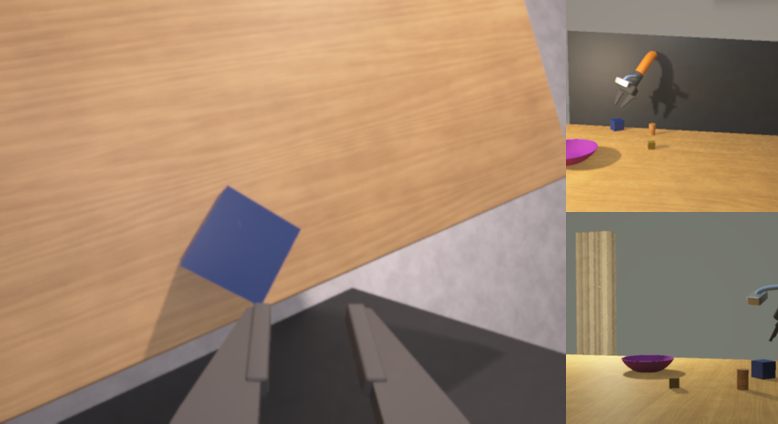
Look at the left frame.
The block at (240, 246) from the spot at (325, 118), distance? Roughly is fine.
~13cm.
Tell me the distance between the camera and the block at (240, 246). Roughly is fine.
~17cm.
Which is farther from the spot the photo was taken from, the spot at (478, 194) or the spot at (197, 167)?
The spot at (478, 194).
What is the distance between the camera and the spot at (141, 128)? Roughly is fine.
~20cm.
